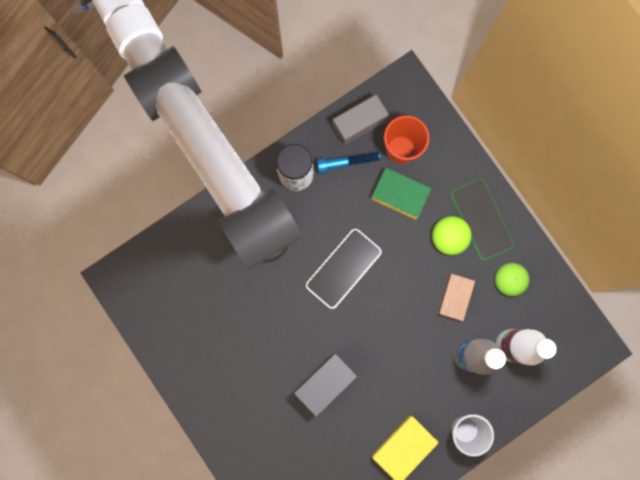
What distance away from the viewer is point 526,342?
52.34 inches

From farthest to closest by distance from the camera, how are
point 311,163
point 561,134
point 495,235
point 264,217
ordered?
point 561,134 → point 495,235 → point 311,163 → point 264,217

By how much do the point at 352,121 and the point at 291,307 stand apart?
36.9 centimetres

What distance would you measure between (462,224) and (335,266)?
0.819 feet

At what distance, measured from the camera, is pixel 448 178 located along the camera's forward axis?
5.027 feet

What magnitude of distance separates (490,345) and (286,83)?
139.5cm

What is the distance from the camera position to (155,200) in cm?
245.2

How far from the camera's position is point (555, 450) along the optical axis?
7.788ft

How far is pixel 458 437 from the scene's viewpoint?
1475 mm

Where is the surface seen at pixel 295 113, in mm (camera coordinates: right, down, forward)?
(-77, -396, 2484)

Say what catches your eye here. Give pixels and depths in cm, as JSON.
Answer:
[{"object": "bottle", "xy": [478, 355], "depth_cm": 132.3}, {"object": "sponge", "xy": [401, 193], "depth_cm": 149.7}]

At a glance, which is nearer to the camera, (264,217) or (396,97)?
(264,217)

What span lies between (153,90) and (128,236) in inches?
55.06

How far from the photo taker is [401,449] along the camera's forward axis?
4.745 feet

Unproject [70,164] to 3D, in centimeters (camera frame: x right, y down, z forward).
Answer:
(-77.4, -23.4, 246.4)

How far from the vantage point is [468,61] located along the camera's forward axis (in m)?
2.504

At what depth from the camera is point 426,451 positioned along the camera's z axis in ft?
4.744

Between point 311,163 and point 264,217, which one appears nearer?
point 264,217
